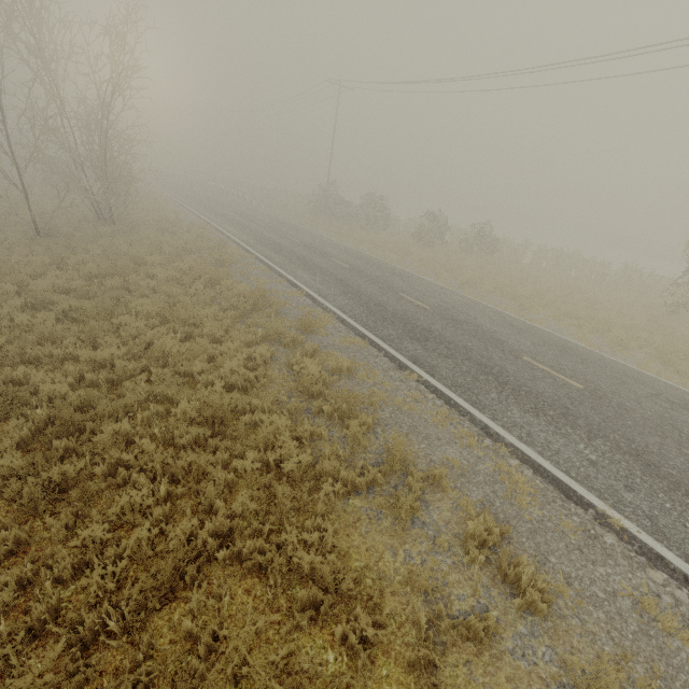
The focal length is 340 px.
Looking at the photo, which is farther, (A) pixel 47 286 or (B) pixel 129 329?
(A) pixel 47 286

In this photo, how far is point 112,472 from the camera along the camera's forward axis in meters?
5.48

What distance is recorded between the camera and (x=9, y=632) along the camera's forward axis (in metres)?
3.60

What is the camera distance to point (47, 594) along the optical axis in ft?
12.5

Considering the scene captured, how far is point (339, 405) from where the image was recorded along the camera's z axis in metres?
7.12

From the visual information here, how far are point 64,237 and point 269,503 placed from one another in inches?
696

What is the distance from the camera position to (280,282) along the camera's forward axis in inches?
587

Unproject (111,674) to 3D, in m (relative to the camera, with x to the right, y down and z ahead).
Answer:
(-2.18, 3.09, 3.22)

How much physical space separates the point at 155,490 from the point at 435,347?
793cm

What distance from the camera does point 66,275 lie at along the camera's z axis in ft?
38.6

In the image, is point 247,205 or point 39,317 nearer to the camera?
point 39,317

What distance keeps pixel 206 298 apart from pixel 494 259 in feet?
68.2

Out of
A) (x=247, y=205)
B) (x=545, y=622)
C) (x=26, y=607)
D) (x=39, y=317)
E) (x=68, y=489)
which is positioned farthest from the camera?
(x=247, y=205)

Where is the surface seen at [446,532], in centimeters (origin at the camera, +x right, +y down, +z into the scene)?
(152, 281, 514)

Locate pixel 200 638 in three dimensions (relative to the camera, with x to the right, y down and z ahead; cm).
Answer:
(-153, 313, 366)

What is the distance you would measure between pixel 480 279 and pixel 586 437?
12602 mm

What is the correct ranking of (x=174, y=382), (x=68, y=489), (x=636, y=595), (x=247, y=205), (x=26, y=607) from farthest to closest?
1. (x=247, y=205)
2. (x=174, y=382)
3. (x=68, y=489)
4. (x=636, y=595)
5. (x=26, y=607)

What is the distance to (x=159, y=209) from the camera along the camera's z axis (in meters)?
28.2

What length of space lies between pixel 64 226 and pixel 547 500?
24471 mm

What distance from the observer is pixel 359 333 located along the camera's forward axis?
432 inches

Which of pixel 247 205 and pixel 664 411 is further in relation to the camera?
pixel 247 205
